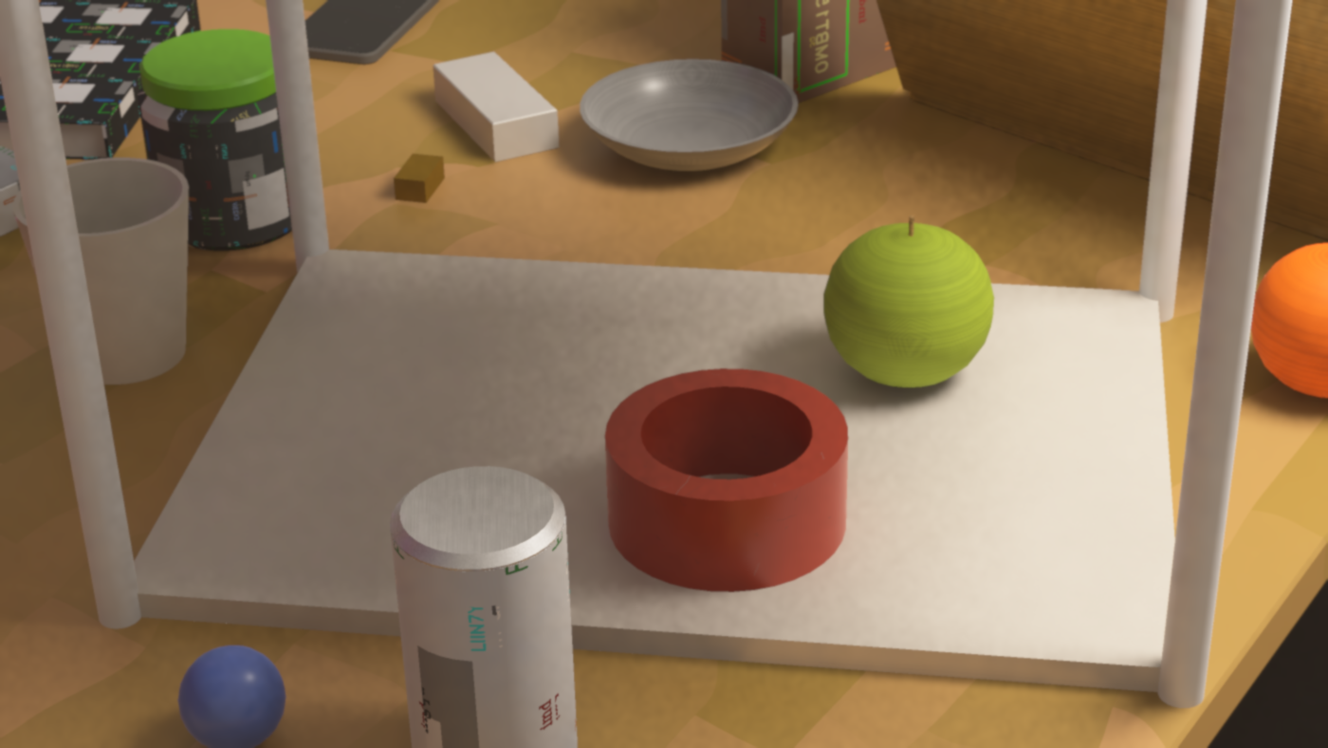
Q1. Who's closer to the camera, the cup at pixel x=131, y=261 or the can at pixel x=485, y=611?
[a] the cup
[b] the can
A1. b

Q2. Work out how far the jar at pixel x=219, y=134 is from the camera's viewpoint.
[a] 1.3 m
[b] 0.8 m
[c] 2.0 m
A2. a

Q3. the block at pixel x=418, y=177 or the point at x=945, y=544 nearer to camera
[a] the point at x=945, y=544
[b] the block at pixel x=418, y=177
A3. a

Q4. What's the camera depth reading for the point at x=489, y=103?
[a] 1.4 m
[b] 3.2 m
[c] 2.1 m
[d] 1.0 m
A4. a

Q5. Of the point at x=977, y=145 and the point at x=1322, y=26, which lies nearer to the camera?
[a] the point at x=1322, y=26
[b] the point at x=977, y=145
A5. a

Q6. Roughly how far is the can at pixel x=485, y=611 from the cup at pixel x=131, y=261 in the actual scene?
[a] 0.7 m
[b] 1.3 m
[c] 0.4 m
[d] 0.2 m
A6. c

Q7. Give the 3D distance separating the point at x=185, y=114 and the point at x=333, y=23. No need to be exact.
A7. 0.3 m

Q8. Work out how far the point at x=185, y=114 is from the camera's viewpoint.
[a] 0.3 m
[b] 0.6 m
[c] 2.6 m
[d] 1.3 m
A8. d

